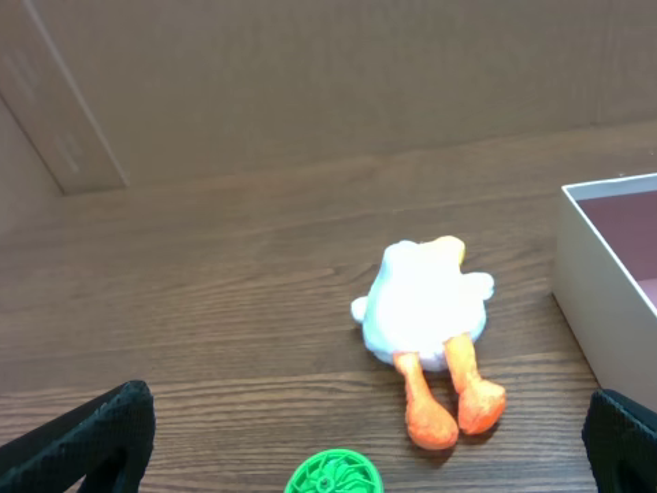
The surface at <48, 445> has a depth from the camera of 7 centimeters.
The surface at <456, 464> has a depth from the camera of 24 centimeters.
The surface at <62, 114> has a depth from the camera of 64 centimeters.
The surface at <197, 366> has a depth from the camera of 35 centimeters.
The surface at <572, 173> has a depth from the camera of 46 centimeters.
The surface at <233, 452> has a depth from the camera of 28 centimeters.
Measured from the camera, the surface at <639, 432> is 7 centimeters away.
